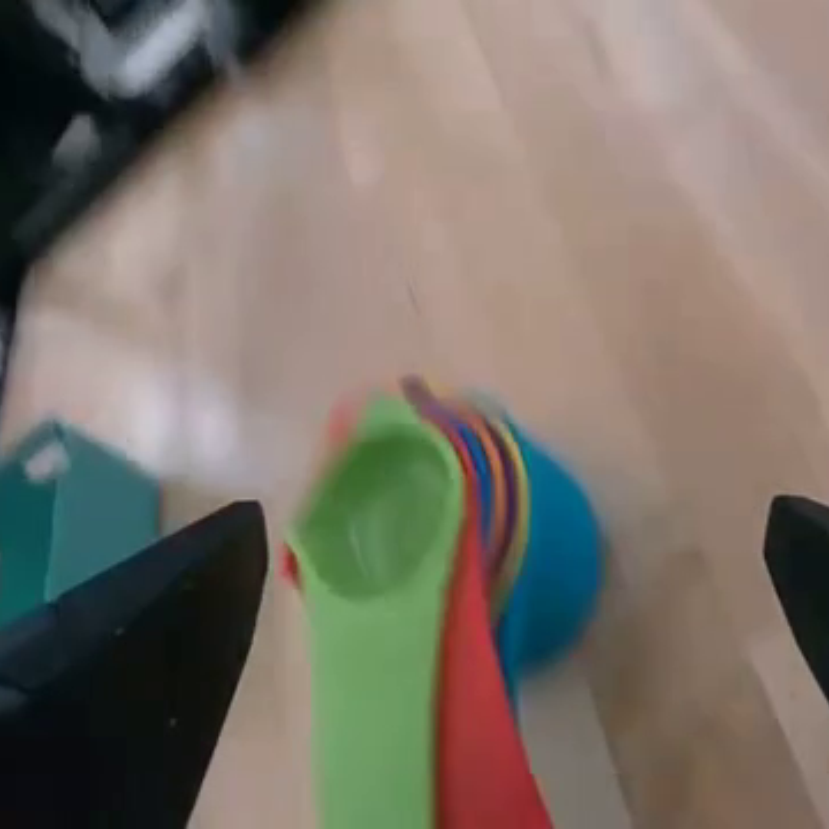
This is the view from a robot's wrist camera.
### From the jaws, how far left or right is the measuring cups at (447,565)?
left by 0.5 inches

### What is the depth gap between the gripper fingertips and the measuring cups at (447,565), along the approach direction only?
2.4 inches

